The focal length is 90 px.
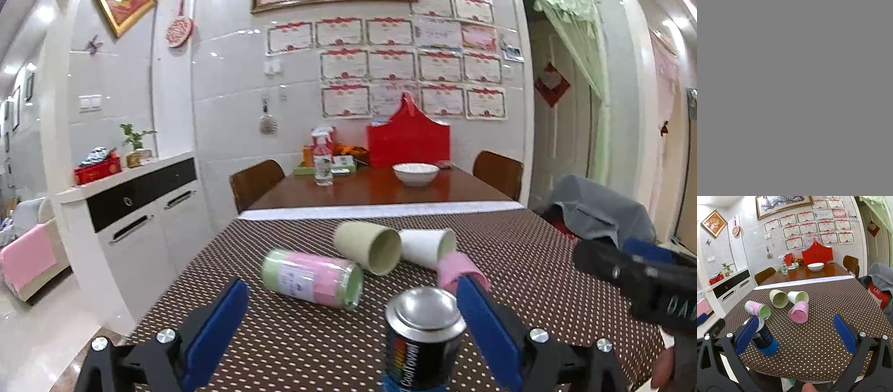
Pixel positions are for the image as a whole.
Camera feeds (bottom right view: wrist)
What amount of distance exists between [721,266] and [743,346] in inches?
70.08

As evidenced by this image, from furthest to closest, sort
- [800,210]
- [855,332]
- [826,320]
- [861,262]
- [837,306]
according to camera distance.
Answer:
[861,262], [800,210], [837,306], [826,320], [855,332]

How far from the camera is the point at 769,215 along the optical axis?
3.575 ft

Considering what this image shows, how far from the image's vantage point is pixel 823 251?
1.101m

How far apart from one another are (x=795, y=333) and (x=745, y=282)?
1609 mm

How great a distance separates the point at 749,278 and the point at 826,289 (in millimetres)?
1625

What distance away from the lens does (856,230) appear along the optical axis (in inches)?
38.01

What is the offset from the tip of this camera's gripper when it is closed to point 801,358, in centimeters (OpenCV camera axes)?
(1.5, 14.6, 7.6)

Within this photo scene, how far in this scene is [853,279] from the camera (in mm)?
540

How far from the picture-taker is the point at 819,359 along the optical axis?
0.634 ft

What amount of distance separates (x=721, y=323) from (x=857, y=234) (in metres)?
1.748

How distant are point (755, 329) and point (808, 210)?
161.3 centimetres

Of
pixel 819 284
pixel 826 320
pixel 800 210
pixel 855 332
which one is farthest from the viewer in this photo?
pixel 800 210

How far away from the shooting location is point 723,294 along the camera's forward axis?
106.9 centimetres

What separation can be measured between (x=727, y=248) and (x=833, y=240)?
2012 mm

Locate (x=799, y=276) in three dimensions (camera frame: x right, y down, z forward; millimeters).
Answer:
(37, -165, 849)

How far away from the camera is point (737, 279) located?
53.92 inches

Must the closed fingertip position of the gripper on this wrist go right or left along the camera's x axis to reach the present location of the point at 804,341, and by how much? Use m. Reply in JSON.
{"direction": "right", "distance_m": 0.025}

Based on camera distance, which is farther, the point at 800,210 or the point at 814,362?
the point at 800,210

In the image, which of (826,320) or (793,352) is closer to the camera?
(793,352)

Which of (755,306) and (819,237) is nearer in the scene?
(755,306)

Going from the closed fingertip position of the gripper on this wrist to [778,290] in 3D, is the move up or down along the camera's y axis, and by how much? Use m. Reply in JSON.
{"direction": "up", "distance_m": 0.045}

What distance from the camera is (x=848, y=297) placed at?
1.292 ft

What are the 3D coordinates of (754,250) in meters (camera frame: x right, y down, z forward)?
(-0.752, -0.800, 1.459)

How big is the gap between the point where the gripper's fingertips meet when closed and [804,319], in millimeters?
203

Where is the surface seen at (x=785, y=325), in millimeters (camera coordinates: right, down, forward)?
(-37, 121, 340)

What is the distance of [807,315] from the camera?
1.025 ft
